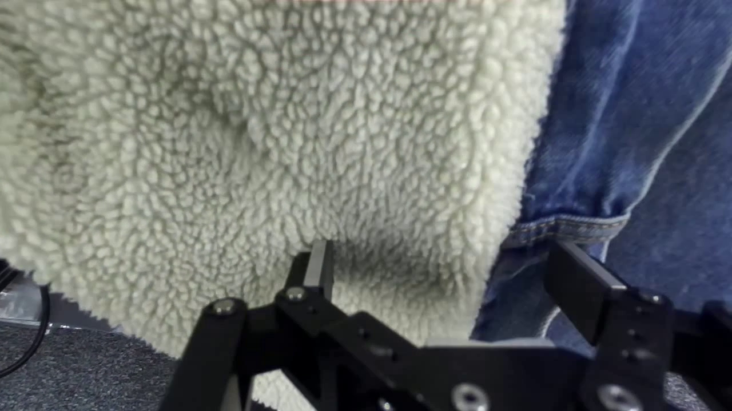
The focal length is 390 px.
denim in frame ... Y.
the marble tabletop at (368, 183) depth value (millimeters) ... Not visible.
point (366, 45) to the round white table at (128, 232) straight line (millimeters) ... No round white table visible.
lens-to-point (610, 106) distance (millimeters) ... 117
